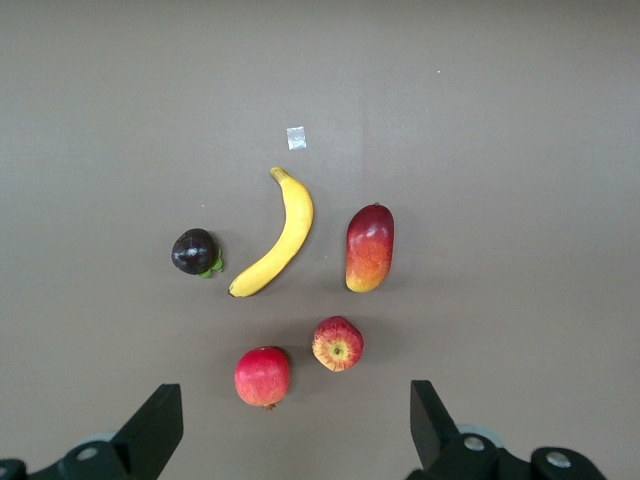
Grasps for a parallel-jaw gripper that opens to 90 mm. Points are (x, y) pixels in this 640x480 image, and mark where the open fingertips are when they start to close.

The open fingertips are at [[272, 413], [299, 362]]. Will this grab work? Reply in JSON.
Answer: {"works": false, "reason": "slips"}

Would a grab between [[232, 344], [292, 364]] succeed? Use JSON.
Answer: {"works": false, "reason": "slips"}

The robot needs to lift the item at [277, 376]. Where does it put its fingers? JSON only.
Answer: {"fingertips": [[232, 365], [293, 385]]}

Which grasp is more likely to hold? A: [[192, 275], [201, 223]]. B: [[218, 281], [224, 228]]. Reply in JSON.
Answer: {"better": "A", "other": "slips"}

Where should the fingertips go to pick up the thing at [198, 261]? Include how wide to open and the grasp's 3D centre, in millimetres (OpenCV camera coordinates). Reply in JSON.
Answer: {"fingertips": [[184, 224], [212, 282]], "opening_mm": 88, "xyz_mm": [-173, 13, 535]}

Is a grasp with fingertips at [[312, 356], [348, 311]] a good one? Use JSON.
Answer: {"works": true}

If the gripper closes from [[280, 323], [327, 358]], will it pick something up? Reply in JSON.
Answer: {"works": false, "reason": "finger_hits_object"}

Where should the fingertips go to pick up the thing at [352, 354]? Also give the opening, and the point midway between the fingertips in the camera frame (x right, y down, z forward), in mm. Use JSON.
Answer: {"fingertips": [[306, 342], [369, 337]], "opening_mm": 88, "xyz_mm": [21, 133, 542]}

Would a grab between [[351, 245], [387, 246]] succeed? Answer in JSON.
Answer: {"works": false, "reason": "too_narrow"}

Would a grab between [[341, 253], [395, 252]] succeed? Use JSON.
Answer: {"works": true}

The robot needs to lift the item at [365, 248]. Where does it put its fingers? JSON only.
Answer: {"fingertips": [[339, 247], [398, 248]]}

